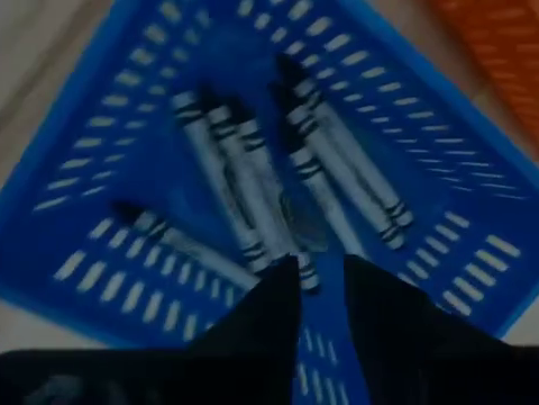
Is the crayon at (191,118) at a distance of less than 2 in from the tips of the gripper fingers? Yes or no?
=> no
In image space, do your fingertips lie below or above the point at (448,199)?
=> below
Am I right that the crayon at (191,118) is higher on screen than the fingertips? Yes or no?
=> yes
